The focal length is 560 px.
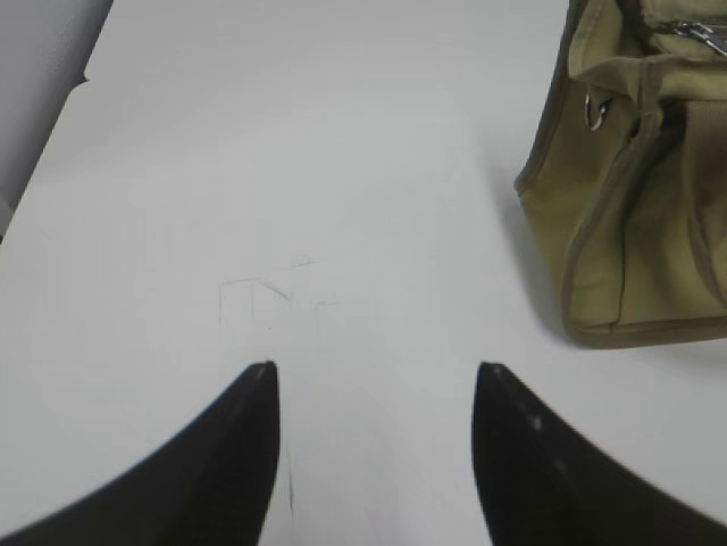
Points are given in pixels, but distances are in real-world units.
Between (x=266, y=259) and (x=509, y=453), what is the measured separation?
0.884ft

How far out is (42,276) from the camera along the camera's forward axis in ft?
1.11

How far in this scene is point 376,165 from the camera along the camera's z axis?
0.40 metres

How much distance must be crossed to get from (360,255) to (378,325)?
5.3cm

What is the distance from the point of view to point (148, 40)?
52.2cm

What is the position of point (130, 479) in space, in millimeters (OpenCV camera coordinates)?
(-32, 30, 75)

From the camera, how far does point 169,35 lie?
52.5cm

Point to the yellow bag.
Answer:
(625, 205)

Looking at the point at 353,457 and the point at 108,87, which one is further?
the point at 108,87

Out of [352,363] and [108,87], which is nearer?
[352,363]

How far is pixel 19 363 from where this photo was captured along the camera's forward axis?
29.9 cm

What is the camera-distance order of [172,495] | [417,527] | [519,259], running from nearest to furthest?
[172,495]
[417,527]
[519,259]

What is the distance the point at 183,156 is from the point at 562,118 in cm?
26.4

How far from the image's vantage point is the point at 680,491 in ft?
0.83

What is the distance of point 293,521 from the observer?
24.9cm

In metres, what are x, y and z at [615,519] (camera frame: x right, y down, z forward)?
(0.029, 0.031, 0.066)

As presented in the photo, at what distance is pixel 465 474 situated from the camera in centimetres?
26.2

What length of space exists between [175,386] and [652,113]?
0.25 metres
